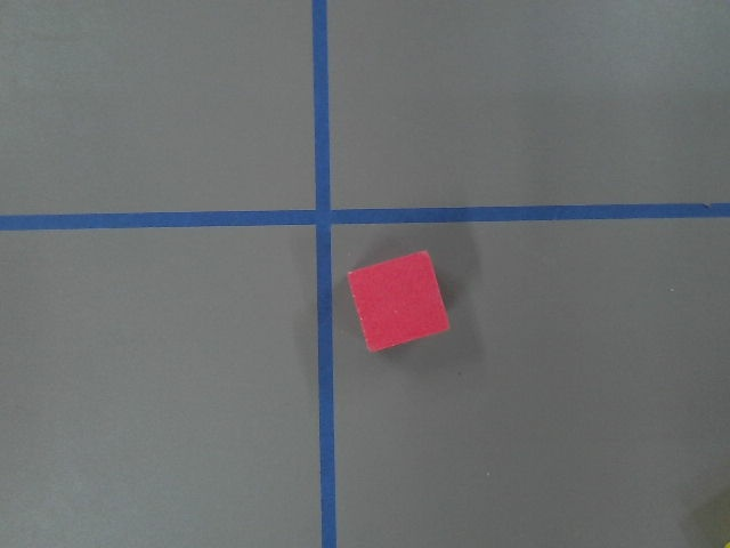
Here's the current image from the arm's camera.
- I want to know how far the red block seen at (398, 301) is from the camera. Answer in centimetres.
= 30.8
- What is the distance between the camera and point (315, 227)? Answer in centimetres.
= 35.5
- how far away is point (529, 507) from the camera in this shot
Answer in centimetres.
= 36.5
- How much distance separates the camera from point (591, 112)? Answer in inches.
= 14.3
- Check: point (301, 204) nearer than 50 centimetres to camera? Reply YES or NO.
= YES.
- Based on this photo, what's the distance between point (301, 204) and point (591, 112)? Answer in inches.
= 8.2
